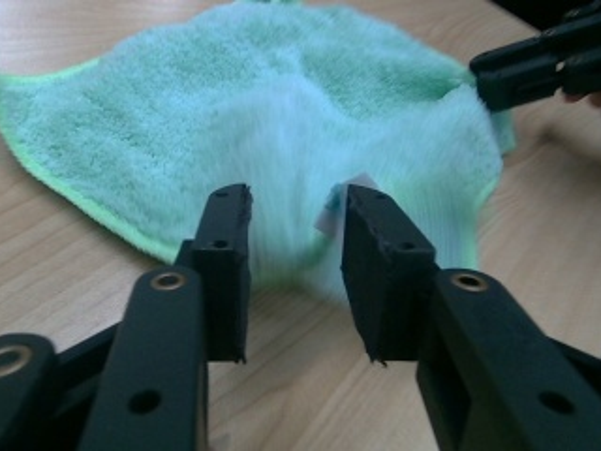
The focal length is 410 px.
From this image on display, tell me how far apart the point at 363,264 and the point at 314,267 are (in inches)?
1.95

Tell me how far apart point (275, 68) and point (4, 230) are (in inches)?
6.38

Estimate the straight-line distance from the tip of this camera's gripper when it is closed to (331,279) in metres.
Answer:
0.042

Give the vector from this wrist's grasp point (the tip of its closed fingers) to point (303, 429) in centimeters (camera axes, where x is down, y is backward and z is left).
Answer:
(6.6, -2.3, 0.1)

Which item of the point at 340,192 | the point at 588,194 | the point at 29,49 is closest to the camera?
the point at 340,192

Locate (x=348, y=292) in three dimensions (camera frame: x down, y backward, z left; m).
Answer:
(0.017, -0.104, -0.012)

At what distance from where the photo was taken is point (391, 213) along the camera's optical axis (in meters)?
0.096

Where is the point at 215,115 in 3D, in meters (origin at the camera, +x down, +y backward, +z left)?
(-0.050, -0.184, 0.039)

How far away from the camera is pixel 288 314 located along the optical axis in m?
0.159

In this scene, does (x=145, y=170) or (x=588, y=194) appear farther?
(x=588, y=194)

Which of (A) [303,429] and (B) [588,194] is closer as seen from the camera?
(A) [303,429]

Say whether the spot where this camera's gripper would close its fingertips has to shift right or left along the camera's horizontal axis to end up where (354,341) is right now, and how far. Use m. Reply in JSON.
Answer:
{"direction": "right", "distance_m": 0.019}

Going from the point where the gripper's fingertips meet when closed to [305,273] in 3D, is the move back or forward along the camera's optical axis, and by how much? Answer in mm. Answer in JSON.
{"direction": "forward", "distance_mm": 34}

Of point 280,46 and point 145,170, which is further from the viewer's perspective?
point 280,46

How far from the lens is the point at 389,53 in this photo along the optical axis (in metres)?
0.261

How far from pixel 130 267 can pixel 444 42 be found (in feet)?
1.125

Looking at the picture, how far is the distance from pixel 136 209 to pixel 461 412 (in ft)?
0.435

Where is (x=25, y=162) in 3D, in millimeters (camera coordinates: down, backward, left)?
(-25, -155, 110)

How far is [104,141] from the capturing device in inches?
6.70

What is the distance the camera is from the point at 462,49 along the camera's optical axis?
373mm

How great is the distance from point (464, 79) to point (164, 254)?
0.215 m

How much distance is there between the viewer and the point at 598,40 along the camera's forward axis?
253 millimetres

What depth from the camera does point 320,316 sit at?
0.535ft

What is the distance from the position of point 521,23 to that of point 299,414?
0.503 meters

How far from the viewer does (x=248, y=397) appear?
0.444 ft

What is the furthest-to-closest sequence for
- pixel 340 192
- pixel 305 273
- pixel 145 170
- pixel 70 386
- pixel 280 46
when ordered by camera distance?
pixel 280 46 > pixel 145 170 > pixel 305 273 > pixel 340 192 > pixel 70 386

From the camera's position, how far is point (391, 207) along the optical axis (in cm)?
9.9
